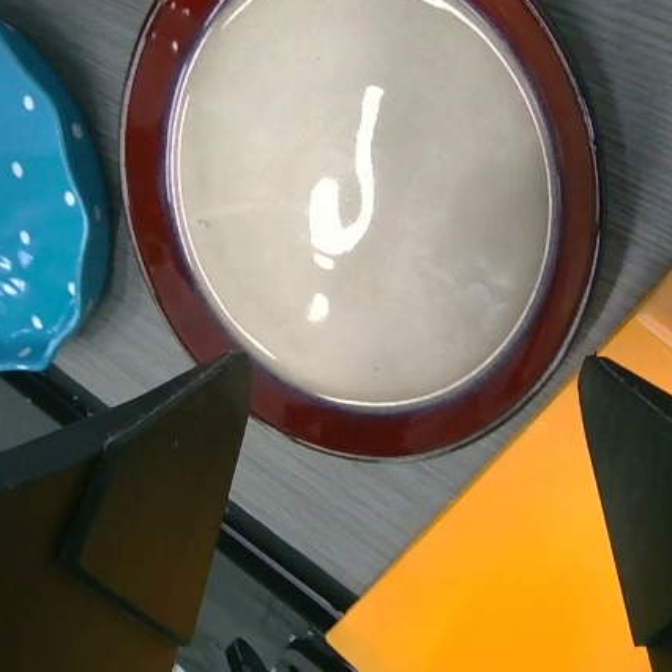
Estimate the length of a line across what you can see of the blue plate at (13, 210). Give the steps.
True size ≈ 17.2 cm
Opposite edges: (13, 32), (13, 368)
Size in pixels = 368 - 32 = 336 px
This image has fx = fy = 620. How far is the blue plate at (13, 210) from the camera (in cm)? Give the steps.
Depth = focal length × true size / size in pixels = 620 × 17.2 / 336 = 31.7 cm
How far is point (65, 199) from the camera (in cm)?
30.1
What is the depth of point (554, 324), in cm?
20.1
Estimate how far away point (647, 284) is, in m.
0.20
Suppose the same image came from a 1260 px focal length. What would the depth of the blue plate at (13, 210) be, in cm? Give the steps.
Depth = focal length × true size / size in pixels = 1260 × 17.2 / 336 = 64.5 cm
